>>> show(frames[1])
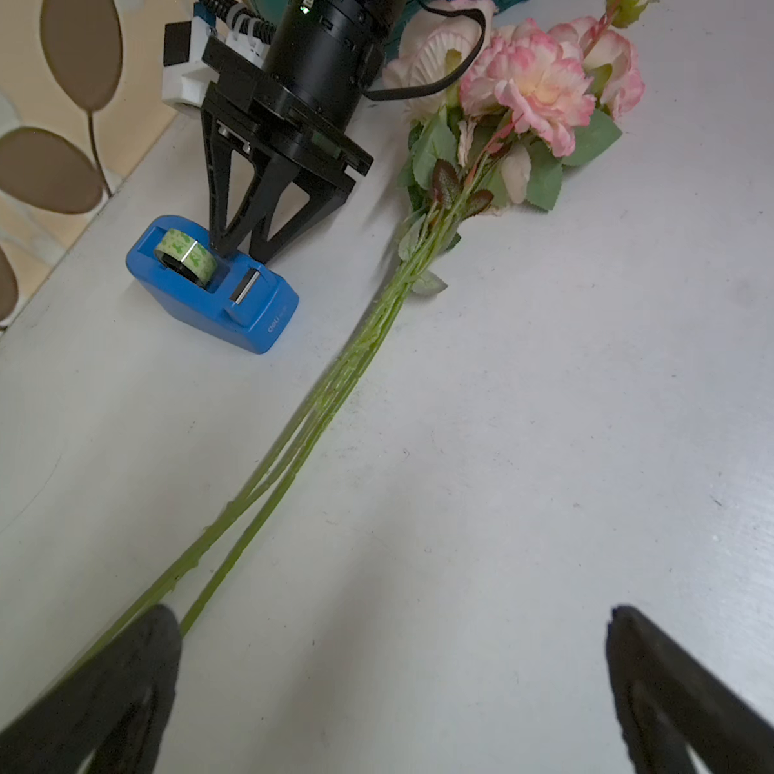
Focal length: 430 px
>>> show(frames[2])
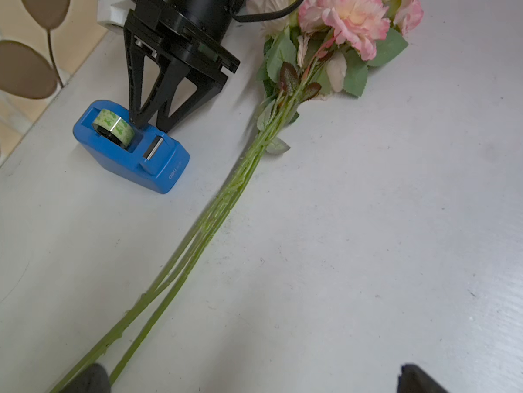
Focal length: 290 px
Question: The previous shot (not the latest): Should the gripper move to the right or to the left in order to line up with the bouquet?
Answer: right

